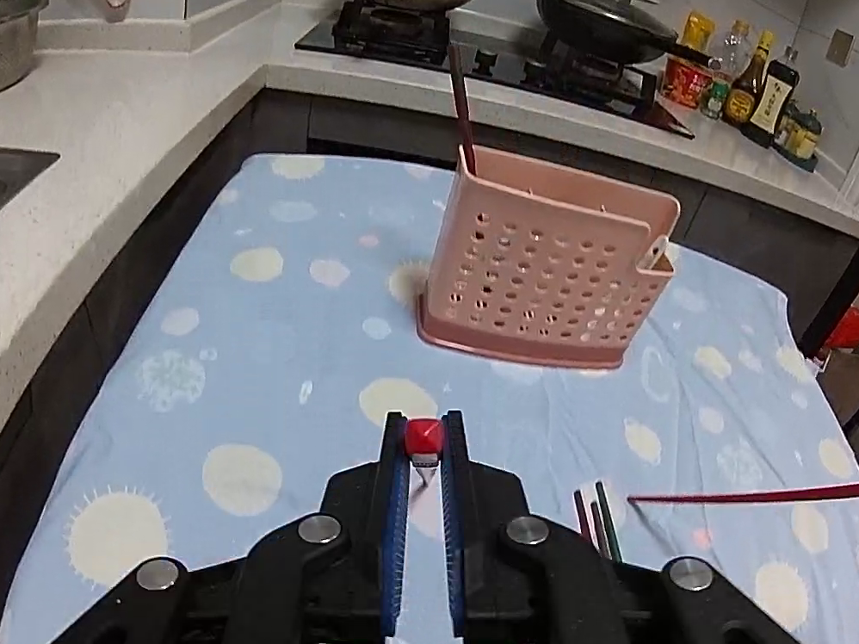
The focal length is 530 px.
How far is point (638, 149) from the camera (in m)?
0.820
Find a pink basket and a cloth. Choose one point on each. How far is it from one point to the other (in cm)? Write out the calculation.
Pink basket: at (540, 271), depth ~ 37.3 cm
Cloth: at (262, 373), depth ~ 35.7 cm
Difference in the image plane ~ 20.9 cm
Depth difference = 37.3 - 35.7 = 1.6 cm
Distance = sqrt(difference in the image plane**2 + depth difference**2) = sqrt(20.9**2 + 1.6**2) = 21.0 cm
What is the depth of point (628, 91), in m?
1.009
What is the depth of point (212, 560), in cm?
24.6
